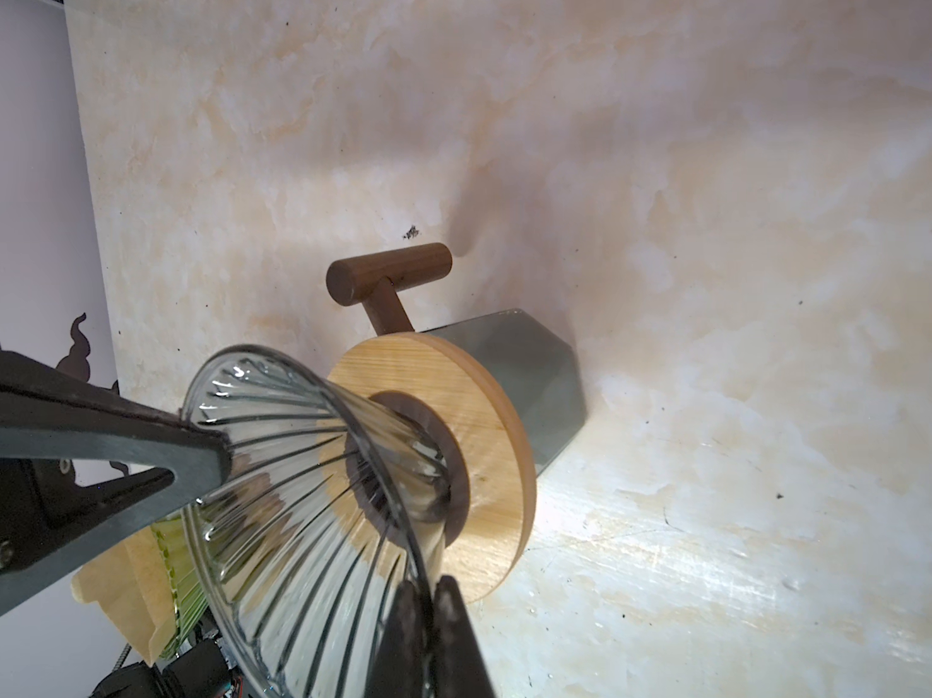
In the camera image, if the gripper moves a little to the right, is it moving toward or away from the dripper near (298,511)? away from
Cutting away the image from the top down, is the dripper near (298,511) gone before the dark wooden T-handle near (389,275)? no
